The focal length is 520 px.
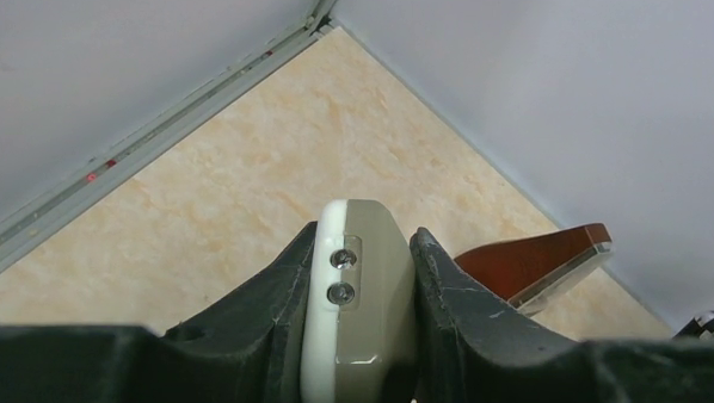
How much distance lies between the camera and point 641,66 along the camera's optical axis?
26.59 inches

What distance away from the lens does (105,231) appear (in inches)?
20.16

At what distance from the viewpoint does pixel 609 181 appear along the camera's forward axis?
0.805 meters

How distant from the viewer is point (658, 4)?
0.622 metres

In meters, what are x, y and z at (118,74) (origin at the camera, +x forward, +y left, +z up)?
(0.485, 0.226, 0.121)

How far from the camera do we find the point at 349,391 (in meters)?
0.091

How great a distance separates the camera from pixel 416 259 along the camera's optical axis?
11.6 cm

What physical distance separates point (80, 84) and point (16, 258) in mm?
167

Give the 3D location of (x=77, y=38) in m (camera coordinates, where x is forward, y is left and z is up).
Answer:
(0.391, 0.215, 0.125)

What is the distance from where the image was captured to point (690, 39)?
0.629m

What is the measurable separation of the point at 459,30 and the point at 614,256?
0.474 meters

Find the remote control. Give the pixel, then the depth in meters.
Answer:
(363,316), 0.096 meters

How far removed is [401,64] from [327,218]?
0.783m

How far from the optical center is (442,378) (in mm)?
76

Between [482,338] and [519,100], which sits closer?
[482,338]

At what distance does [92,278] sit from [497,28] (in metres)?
0.612

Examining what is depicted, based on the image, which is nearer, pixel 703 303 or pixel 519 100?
pixel 519 100

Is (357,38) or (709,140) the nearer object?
(709,140)
